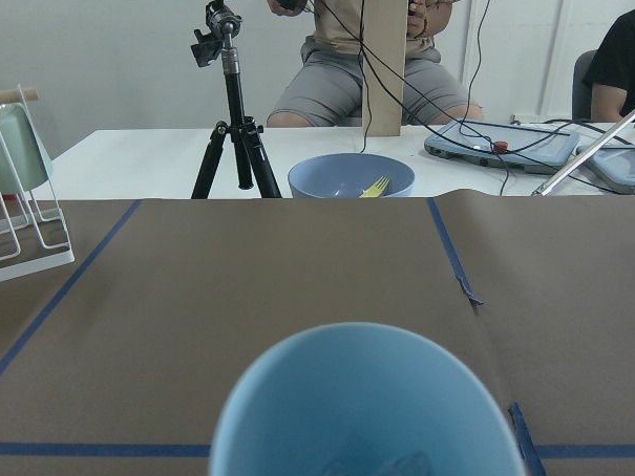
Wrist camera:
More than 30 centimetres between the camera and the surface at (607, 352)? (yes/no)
Yes.

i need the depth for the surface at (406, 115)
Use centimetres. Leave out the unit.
142.8

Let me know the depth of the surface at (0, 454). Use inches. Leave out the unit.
12.8

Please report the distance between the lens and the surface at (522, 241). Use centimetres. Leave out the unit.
55.0

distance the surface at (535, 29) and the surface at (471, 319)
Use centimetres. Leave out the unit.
230.0

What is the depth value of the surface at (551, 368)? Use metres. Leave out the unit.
0.379

